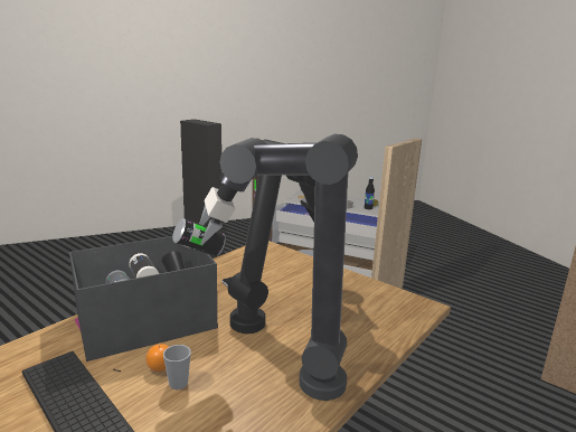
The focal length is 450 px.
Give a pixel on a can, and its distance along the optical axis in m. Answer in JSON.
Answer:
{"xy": [196, 236], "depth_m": 1.128}

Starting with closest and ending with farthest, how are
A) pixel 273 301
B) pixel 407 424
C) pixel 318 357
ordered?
pixel 318 357 → pixel 273 301 → pixel 407 424

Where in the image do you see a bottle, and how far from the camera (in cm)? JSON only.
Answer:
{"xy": [141, 265], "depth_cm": 128.4}

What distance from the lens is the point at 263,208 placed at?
1.31 meters

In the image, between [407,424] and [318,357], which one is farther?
[407,424]

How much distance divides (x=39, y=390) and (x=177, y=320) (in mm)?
382

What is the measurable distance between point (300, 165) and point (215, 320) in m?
0.64

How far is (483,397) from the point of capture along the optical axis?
6.978 feet

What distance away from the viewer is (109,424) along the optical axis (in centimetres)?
100.0

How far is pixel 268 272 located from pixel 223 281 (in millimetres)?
194

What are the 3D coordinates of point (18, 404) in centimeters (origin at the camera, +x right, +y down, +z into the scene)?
(-64.3, 44.9, 106.5)

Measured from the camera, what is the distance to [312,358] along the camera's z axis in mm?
1106

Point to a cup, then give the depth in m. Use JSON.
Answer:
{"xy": [177, 367], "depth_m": 1.106}

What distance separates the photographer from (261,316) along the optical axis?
140.9 centimetres

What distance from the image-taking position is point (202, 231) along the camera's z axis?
1142 mm

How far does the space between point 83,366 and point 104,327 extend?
10.9cm

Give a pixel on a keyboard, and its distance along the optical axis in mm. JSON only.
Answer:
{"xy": [83, 418], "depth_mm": 1015}

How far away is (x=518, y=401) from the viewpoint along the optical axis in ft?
6.95

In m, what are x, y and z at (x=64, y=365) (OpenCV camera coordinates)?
(-0.590, 0.392, 1.178)

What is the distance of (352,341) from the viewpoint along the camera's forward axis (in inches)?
53.68
